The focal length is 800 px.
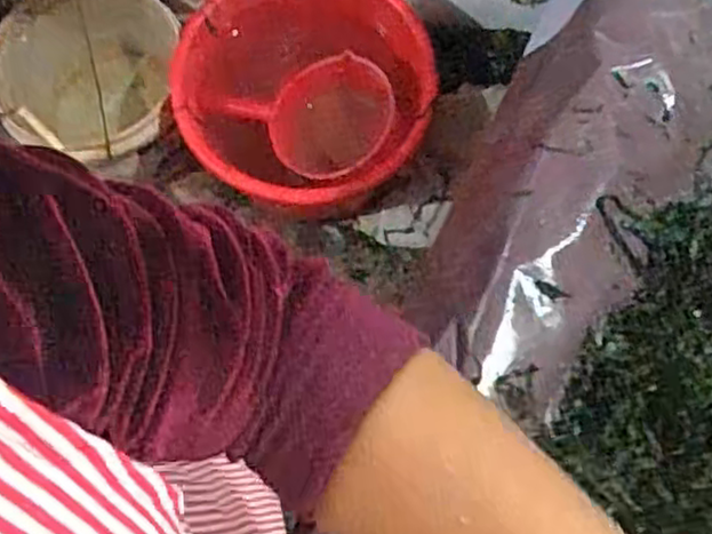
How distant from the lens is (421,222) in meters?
1.224

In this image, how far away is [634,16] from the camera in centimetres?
63.2

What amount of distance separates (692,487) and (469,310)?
0.176 metres

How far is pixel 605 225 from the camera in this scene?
0.595 meters

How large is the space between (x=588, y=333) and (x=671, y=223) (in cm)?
11.5

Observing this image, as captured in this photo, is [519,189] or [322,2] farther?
[322,2]

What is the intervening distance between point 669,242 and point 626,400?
5.13 inches

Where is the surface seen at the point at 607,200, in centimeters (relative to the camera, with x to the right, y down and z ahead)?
(18.4, -5.0, 59.2)

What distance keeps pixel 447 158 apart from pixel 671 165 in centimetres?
54.8

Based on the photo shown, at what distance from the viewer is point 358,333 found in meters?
0.295

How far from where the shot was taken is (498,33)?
47.02 inches

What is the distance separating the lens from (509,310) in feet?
1.924

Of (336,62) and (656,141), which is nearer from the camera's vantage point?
(656,141)

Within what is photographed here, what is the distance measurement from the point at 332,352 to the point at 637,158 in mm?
412

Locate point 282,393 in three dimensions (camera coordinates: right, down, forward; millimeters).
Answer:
(-26, 44, 291)

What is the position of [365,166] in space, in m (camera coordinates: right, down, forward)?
(0.012, -0.131, 1.022)

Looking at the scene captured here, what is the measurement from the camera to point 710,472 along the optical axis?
529 millimetres

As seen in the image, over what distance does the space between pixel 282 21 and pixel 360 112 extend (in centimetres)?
19.1

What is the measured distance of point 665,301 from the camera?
610mm

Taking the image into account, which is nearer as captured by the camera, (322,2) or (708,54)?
(708,54)

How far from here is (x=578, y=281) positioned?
0.592 metres

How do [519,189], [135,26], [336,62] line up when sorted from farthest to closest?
[135,26] > [336,62] > [519,189]

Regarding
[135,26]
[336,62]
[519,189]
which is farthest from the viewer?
[135,26]
